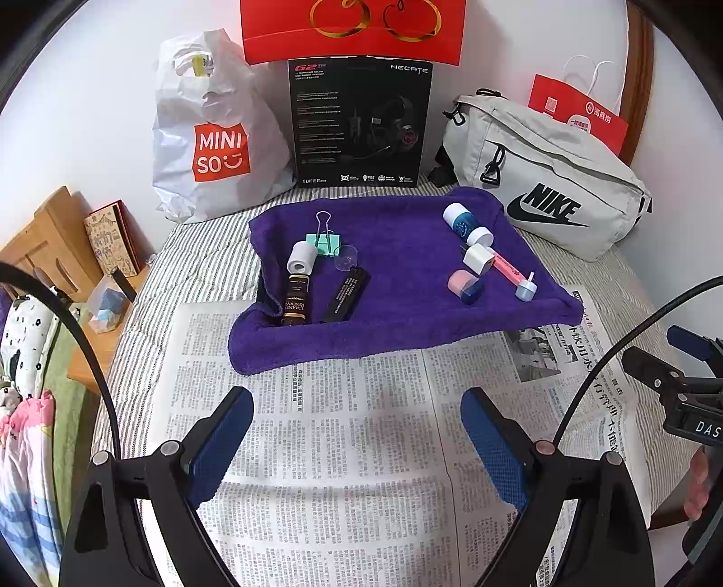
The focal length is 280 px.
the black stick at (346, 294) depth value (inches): 11
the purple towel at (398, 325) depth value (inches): 9
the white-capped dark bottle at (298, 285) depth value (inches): 11
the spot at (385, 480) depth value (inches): 7
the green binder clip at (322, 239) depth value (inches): 13
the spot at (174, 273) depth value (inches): 13
